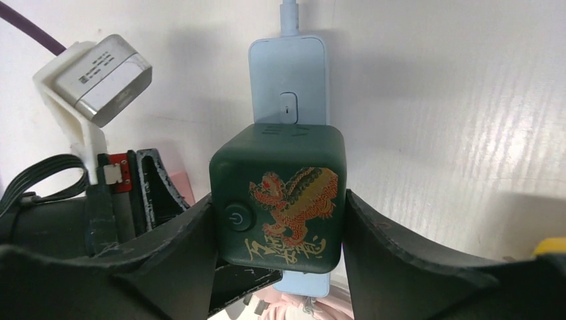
- Has the spot at (471, 213) got more than 0.39 meters of space between it and the camera?
A) Yes
B) No
- B)
- Out of the green cube plug at (277, 194) and the white table at (460, 100), which is closer in?
A) the green cube plug
B) the white table
- A)
- The spot at (133, 104) is how far from the camera?
A) 0.282 meters
B) 0.158 meters
C) 0.504 meters
D) 0.900 meters
- A)
- Give me the depth of the pale blue power strip at (288, 73).
A) 0.119 meters
B) 0.167 meters
- B)
- Along the optical axis, what's the offset from the spot at (113, 241) to the spot at (25, 120)?
A) 0.151 meters
B) 0.259 meters
C) 0.445 meters
- B)
- From where this photo was taken, how far away is the spot at (399, 293)?
A) 0.036 meters
B) 0.073 meters
- B)
